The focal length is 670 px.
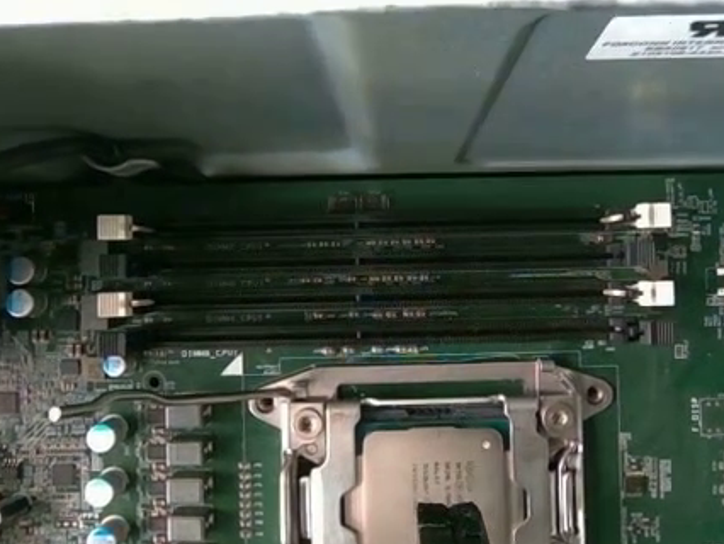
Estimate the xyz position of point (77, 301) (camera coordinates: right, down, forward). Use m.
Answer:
(-0.082, 0.009, 0.199)

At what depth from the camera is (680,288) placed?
189 mm

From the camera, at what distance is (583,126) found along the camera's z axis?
0.456 feet

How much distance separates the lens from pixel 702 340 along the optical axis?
189 mm

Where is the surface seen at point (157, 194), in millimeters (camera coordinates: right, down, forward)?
(-59, -22, 197)

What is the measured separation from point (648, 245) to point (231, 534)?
0.463 feet

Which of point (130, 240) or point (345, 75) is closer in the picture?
point (345, 75)

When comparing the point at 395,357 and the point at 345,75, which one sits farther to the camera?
the point at 395,357

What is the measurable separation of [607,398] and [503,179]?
6.9 centimetres

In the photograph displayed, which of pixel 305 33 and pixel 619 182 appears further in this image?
pixel 619 182

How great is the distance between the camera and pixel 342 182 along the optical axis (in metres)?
0.194

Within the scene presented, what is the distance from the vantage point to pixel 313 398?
190 millimetres

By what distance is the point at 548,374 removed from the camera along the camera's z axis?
0.188 metres

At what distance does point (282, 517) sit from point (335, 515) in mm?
15

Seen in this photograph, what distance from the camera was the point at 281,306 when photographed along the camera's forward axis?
19.4 cm

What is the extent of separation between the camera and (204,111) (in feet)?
0.471

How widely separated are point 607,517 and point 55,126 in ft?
0.577

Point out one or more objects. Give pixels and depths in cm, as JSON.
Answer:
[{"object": "thin locking lever", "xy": [164, 400], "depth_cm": 19.2}, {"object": "cpu cover", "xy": [536, 471], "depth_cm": 18.4}]
